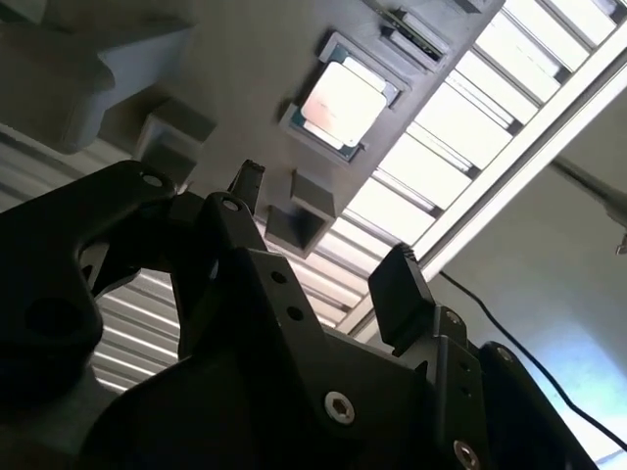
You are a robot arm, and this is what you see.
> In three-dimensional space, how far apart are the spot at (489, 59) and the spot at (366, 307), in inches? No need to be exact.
approximately 9 inches
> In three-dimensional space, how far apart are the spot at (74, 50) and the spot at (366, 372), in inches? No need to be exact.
approximately 5 inches
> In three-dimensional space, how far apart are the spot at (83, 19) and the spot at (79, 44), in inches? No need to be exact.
approximately 5 inches
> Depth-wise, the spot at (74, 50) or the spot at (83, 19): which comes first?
the spot at (74, 50)
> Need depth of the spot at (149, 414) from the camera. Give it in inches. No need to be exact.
approximately 2 inches
